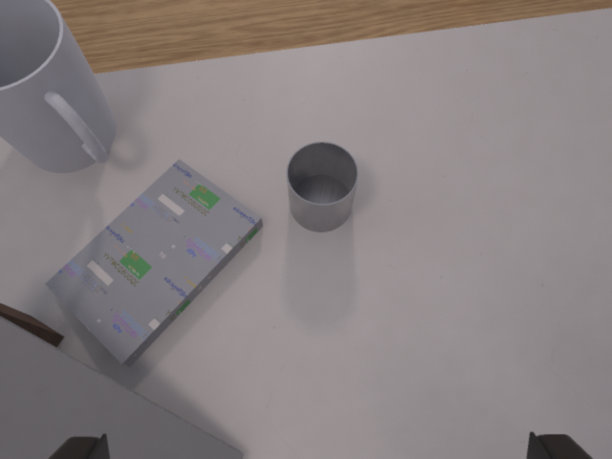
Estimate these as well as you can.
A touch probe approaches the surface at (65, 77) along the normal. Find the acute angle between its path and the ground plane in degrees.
1 degree
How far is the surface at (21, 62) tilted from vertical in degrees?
3 degrees
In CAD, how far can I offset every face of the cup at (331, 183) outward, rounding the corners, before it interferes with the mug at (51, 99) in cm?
15 cm
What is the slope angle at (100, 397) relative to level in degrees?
29 degrees
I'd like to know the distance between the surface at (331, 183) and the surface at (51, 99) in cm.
23 cm
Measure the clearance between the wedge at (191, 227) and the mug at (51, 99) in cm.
4 cm
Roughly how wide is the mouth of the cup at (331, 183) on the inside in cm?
5 cm
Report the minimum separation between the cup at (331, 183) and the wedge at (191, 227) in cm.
3 cm
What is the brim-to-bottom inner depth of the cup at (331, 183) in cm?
5 cm
